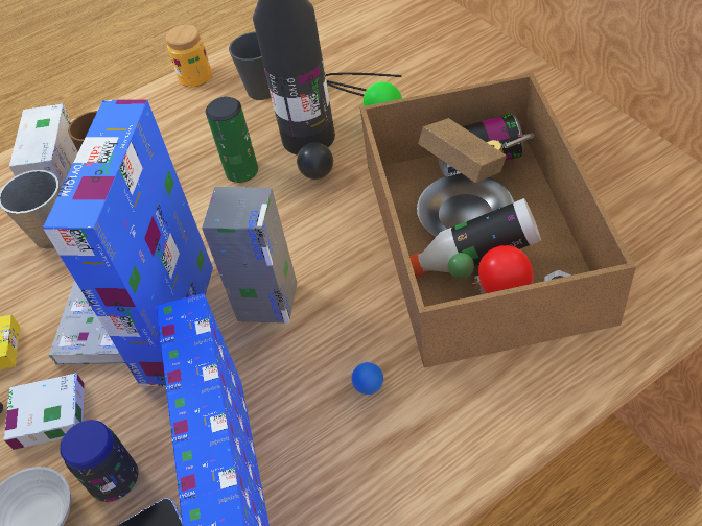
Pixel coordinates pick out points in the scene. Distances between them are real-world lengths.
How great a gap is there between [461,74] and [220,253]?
2.013 ft

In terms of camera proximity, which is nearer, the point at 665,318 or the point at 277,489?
the point at 277,489

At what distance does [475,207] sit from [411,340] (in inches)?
9.67

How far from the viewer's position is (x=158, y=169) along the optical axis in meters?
0.957

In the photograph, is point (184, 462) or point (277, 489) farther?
point (277, 489)

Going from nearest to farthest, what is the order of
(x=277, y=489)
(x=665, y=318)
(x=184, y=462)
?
(x=184, y=462)
(x=277, y=489)
(x=665, y=318)

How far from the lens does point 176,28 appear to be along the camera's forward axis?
138.9cm

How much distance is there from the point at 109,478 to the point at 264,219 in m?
0.340

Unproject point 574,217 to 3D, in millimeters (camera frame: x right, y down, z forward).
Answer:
(308, -63, 1097)

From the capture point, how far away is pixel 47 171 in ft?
3.906

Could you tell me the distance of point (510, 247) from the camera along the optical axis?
996mm

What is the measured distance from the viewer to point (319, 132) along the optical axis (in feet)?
4.131

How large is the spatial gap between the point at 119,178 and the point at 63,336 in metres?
0.323

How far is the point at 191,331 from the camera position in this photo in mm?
853

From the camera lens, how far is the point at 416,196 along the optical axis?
1201mm

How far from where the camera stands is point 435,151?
1110 mm

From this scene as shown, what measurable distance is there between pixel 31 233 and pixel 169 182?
31.5 centimetres

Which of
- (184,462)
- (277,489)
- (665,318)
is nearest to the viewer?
(184,462)

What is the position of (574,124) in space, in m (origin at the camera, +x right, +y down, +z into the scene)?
(0.355, -0.220, 1.266)

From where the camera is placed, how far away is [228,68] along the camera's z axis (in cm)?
145.9

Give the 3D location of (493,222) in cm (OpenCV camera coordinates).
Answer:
(18.5, -5.2, 103.7)

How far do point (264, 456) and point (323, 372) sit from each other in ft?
0.432
